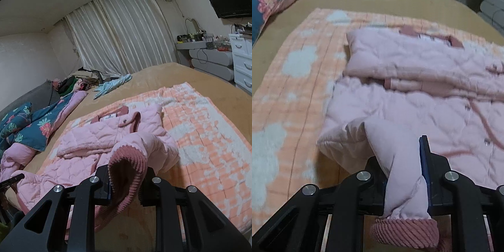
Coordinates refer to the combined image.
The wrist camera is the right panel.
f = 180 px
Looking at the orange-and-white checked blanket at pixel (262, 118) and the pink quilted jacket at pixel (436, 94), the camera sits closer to the orange-and-white checked blanket.
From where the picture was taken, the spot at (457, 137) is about 281 mm away.
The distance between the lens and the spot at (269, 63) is 382 mm.
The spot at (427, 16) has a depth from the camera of 750 mm.
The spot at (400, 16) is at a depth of 684 mm.
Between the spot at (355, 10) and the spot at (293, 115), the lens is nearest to the spot at (293, 115).
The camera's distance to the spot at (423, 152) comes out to 100 mm.
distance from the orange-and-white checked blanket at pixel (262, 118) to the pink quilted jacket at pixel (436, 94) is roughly 349 mm
